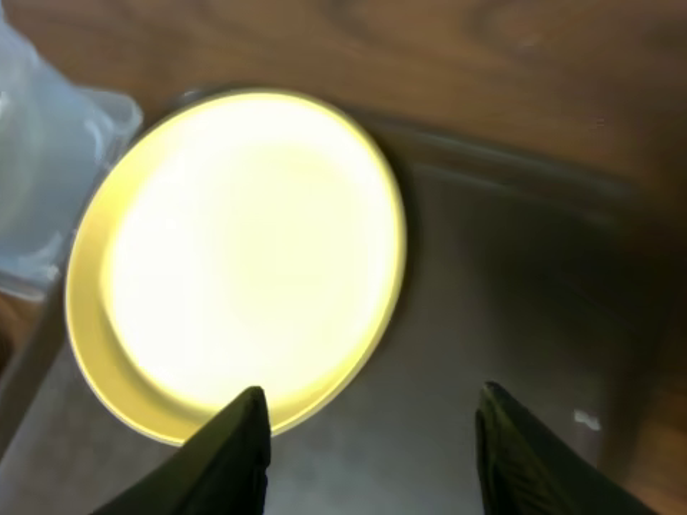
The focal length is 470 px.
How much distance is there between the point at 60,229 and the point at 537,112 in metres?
0.28

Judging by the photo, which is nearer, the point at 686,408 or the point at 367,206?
the point at 686,408

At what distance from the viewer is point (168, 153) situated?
0.905 feet

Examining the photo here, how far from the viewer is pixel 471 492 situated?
0.638ft

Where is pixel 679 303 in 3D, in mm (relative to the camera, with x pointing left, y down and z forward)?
(-145, 20, 193)

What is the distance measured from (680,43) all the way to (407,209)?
0.16 metres

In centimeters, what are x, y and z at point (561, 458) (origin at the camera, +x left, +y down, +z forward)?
(-3.0, 2.8, 6.2)

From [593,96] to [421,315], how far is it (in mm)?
144

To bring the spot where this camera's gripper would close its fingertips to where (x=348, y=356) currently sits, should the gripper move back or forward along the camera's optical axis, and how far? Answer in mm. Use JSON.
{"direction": "forward", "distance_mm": 123}

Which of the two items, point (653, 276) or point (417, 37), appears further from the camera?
point (417, 37)

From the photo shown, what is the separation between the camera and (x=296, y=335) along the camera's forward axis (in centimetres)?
23.2

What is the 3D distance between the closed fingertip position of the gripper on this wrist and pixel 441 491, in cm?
12.8

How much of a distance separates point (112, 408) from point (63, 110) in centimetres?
21.0

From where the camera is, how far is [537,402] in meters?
0.20

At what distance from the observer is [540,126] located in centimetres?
23.4

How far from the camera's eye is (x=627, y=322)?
0.20 m

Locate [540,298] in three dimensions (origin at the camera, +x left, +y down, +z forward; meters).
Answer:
(-0.091, 0.019, 0.209)

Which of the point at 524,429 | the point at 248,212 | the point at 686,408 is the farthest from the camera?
the point at 248,212

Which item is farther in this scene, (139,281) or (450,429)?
(139,281)

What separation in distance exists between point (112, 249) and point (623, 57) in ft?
0.97

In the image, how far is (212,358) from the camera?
0.791 ft

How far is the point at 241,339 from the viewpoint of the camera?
240mm

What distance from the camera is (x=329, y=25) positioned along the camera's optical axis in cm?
29.1

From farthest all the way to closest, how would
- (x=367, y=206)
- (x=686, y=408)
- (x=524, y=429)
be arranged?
1. (x=367, y=206)
2. (x=686, y=408)
3. (x=524, y=429)

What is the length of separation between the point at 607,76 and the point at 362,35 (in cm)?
14.1

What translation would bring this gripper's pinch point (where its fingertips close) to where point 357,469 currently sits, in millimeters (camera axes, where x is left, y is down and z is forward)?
(-2, 62, 114)

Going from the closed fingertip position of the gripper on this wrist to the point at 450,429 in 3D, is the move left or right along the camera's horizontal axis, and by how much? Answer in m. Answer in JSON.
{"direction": "right", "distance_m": 0.043}
